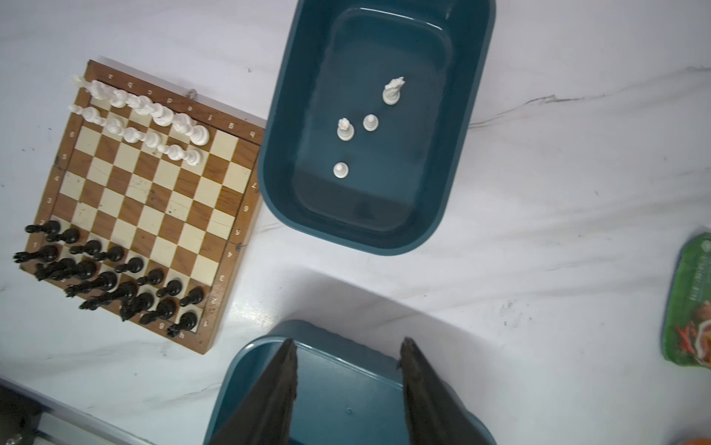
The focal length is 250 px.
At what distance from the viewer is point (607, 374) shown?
0.26 metres

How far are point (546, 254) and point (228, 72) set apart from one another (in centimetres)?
39.7

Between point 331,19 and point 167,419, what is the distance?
46.0cm

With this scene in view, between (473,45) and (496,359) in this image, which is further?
(496,359)

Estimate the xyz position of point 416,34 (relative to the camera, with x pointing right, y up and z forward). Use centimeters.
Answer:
(7.5, 17.6, 26.6)

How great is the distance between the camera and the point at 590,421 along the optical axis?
0.26 m

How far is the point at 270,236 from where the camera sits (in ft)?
0.93

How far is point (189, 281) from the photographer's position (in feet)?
0.89

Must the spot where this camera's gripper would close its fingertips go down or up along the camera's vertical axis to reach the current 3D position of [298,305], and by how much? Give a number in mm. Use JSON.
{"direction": "down", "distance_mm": 49}

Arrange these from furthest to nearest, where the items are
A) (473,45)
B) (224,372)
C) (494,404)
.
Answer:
(224,372), (494,404), (473,45)

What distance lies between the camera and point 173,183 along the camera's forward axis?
274 mm

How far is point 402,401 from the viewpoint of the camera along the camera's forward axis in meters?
0.27

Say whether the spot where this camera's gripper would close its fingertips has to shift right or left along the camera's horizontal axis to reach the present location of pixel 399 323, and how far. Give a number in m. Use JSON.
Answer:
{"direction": "right", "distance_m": 0.059}

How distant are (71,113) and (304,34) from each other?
1.008 ft

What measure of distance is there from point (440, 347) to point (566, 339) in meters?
0.13

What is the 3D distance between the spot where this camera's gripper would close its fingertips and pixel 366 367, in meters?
0.14

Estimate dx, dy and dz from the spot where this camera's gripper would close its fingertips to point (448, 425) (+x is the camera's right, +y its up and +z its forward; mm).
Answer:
(25, 4, -37)

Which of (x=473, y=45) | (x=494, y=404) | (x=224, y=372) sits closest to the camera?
(x=473, y=45)

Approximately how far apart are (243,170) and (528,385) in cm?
36.9

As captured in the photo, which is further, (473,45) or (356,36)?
(356,36)

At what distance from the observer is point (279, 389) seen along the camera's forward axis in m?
0.07

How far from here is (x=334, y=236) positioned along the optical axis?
0.21 m

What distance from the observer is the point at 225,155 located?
0.27 metres

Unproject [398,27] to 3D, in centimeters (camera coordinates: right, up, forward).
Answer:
(5.6, 18.4, 26.8)

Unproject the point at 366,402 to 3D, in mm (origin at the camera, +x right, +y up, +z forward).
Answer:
(22, -195, 270)

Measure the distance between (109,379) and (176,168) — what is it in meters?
0.25

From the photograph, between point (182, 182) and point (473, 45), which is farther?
point (182, 182)
